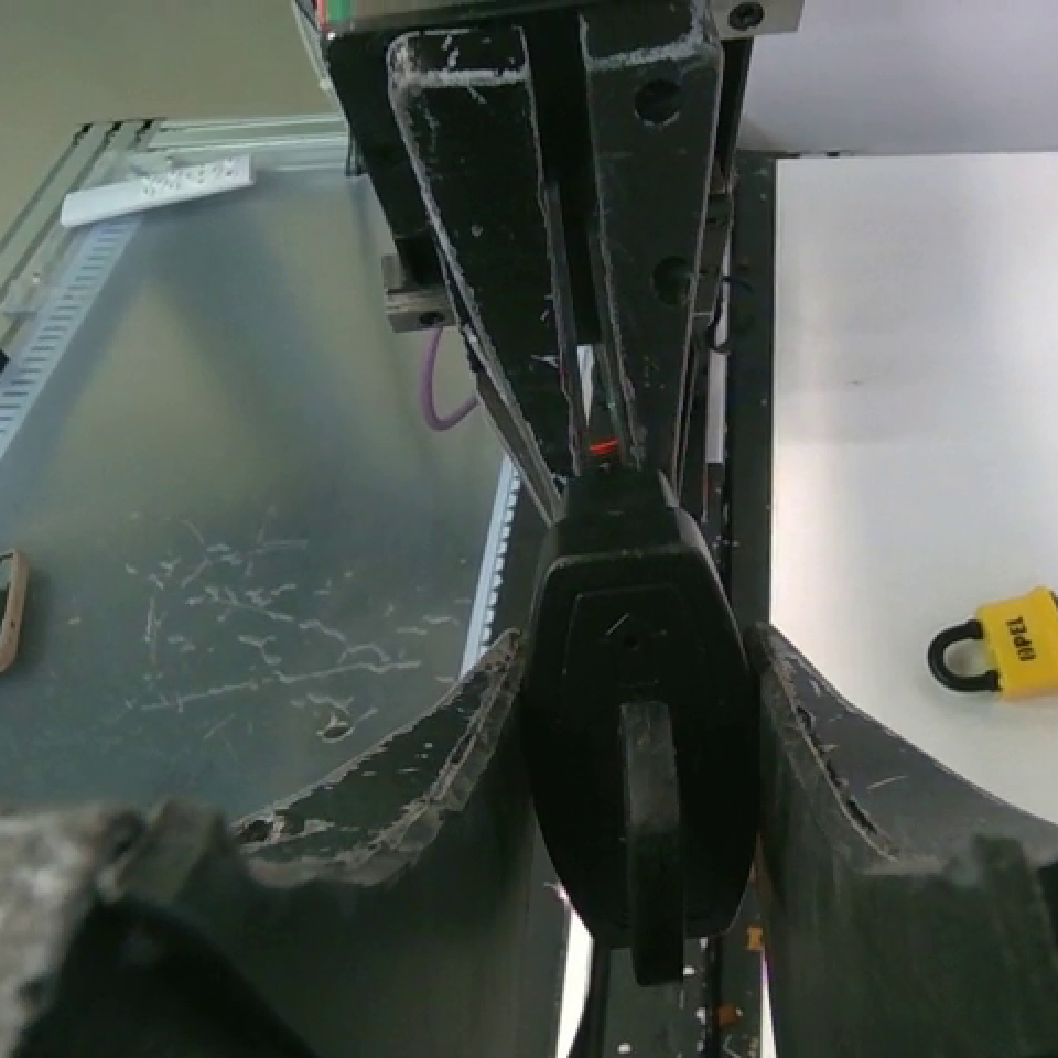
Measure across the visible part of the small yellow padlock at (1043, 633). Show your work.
True size ≈ 4.8 cm
Opposite edges: (1041, 587), (1047, 693)
Apparent size = √((1047 − 1041)² + (693 − 587)²) = 106 px
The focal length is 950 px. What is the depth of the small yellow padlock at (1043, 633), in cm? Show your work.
Distance = focal length × true size / apparent size = 950 × 4.8 / 106 = 43.0 cm
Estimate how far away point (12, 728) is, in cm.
49.0
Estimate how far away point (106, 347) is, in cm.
66.1
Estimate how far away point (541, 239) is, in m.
0.158
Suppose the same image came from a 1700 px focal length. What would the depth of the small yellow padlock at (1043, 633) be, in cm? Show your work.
Distance = focal length × true size / apparent size = 1700 × 4.8 / 106 = 77.0 cm
